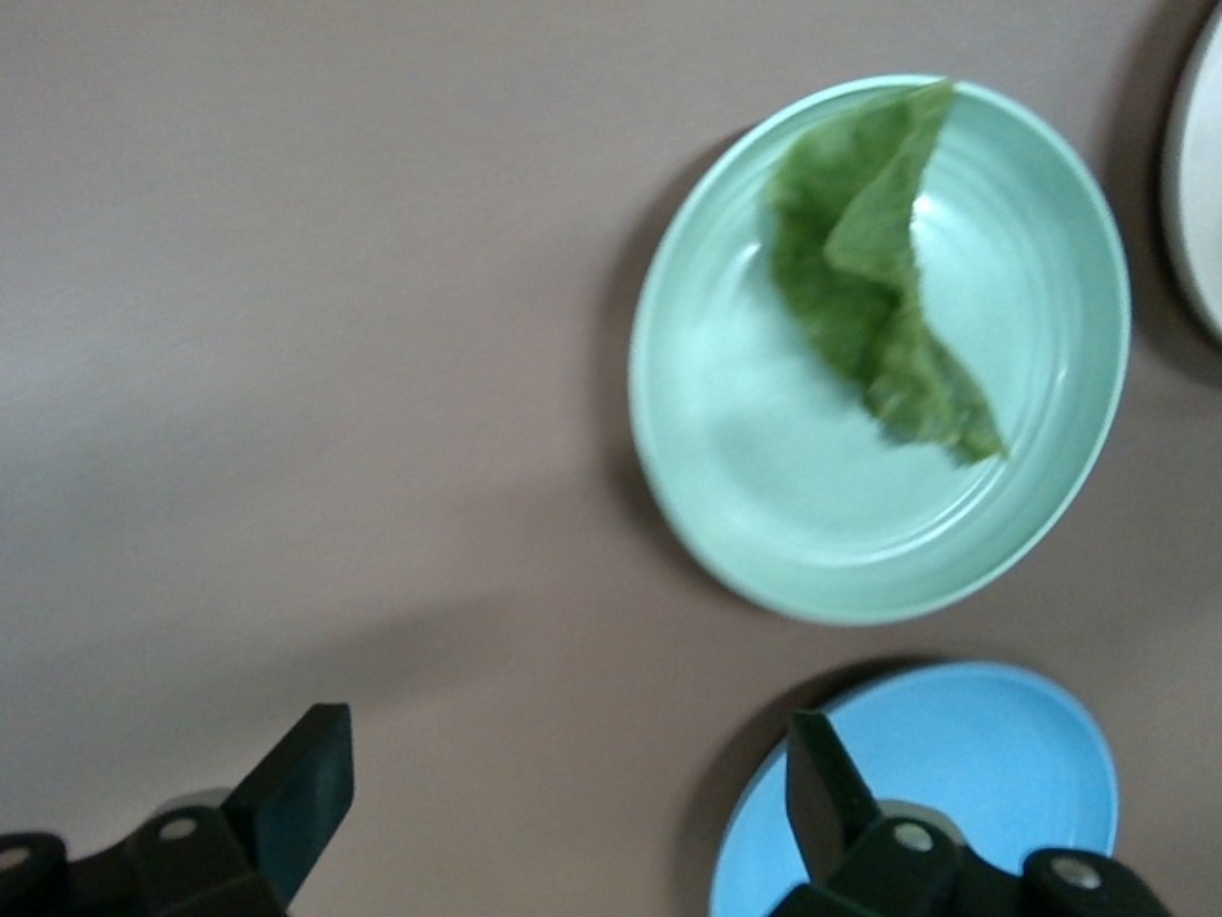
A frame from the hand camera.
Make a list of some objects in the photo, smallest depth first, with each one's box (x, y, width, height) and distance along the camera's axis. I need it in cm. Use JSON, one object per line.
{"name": "green lettuce leaf", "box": [768, 80, 238, 384], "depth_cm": 23.2}
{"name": "mint green plate", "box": [630, 76, 500, 549], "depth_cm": 28.9}
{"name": "blue plate", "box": [710, 663, 409, 254], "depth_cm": 33.9}

